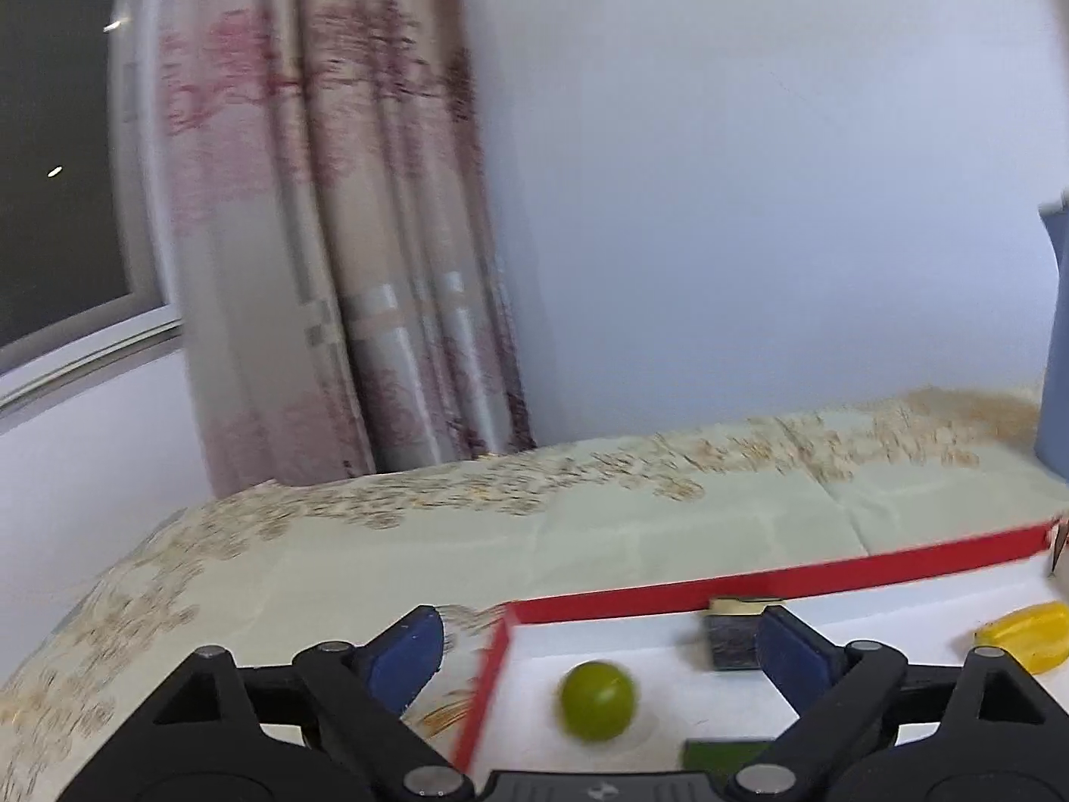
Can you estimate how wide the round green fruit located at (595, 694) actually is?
That'd be about 1.2 inches.
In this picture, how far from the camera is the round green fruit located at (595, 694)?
The round green fruit located at (595, 694) sits about 8.4 inches away.
